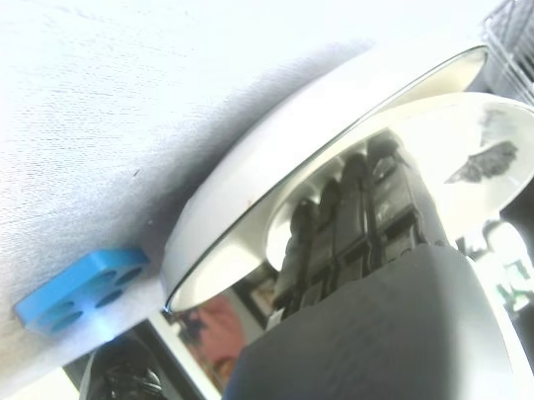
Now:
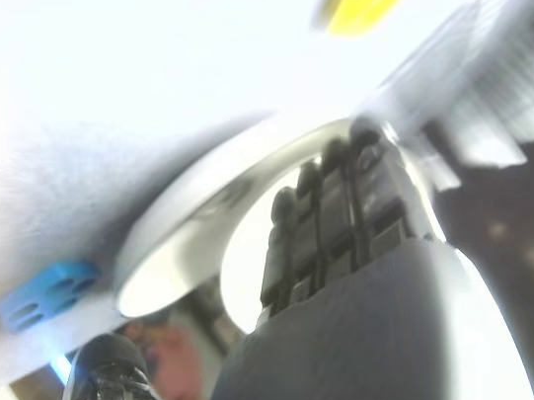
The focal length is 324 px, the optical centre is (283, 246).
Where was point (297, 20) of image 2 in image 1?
out of view
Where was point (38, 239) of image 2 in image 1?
[64, 222]
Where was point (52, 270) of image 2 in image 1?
[89, 259]
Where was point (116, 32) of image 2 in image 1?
out of view
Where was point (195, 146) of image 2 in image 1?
[277, 86]
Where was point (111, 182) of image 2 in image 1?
[162, 137]
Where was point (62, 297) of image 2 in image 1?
[104, 291]
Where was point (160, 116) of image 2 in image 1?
[239, 22]
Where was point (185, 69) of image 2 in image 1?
out of view
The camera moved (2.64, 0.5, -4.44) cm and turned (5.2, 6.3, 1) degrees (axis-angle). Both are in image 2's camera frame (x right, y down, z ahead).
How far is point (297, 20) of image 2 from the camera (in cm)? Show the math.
Same point in image 1: out of view, so can't triangulate
Depth: about 12.9 cm
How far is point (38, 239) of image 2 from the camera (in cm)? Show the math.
Same point in image 1: (64, 222)
Lens distortion: small
Corrected for the turn = (64, 222) rotated by (-5.2, -6.3, -1) degrees = (8, 255)
Disparity in x = 8 - 38 = -30 px
Pixels from centre = 8 - 283 = -275 px
Depth = (focal length * move right - pixels from centre * move ahead) / disparity = (324 * 2.64 - (-275) * (-4.44)) / (-30) = (855.36 - 1221) / (-30) = -365.64 / (-30) = 12.2 cm
